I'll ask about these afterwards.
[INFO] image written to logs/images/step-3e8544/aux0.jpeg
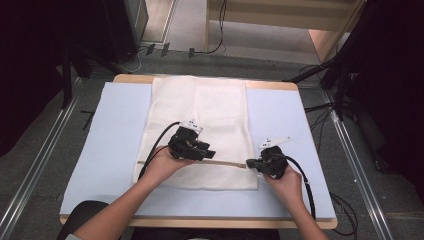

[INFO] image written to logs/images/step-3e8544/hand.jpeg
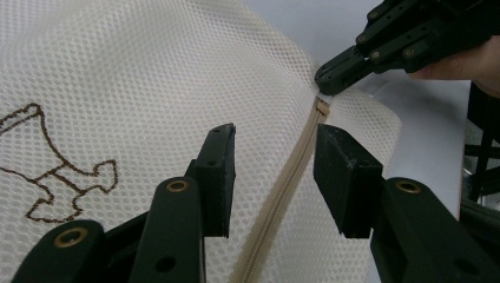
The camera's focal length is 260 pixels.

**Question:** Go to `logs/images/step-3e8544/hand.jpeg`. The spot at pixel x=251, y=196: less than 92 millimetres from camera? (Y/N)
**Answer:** N.

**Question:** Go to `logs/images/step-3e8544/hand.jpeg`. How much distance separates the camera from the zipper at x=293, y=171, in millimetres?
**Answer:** I'd say 172 millimetres.

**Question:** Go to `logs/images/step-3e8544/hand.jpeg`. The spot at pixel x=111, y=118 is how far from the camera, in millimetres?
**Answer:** Roughly 157 millimetres.

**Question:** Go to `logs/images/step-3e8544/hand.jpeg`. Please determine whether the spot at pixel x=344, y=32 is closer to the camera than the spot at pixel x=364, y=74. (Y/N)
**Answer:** N.

